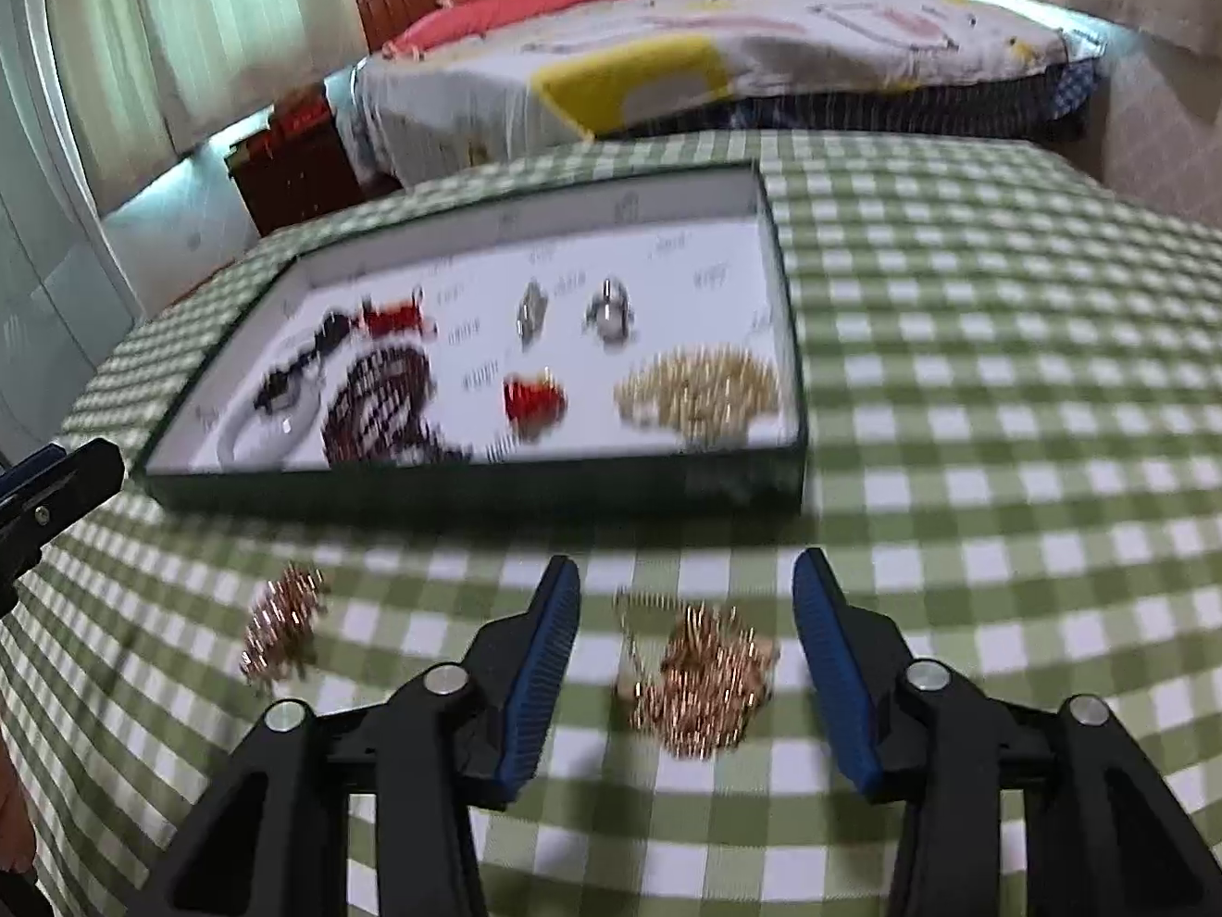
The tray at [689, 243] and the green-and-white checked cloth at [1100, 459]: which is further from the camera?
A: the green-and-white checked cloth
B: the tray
B
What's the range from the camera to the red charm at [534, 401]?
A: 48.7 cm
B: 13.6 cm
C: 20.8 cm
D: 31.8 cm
C
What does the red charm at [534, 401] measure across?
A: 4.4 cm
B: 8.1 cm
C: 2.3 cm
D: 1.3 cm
C
